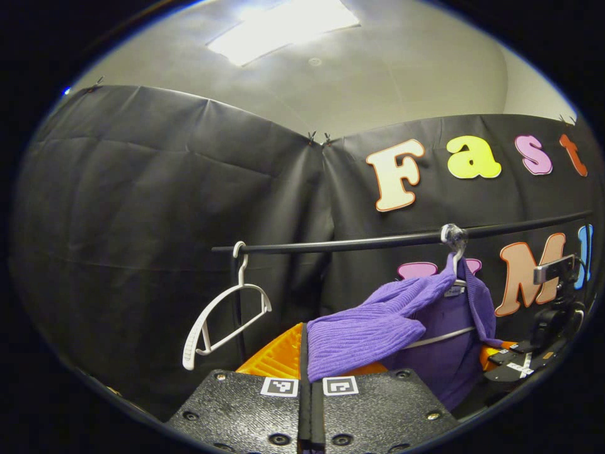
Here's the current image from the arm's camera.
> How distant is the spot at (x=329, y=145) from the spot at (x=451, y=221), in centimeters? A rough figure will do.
About 79 cm, straight-line.
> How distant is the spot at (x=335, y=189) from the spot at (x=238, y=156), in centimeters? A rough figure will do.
About 49 cm, straight-line.
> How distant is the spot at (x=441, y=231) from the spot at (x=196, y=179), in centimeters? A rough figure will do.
About 61 cm, straight-line.
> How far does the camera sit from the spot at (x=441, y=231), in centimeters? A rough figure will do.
Close to 23 cm.
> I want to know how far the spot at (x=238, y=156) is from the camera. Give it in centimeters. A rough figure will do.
It's roughly 65 cm from the lens.
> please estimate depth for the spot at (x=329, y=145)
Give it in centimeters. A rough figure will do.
It's roughly 105 cm from the lens.
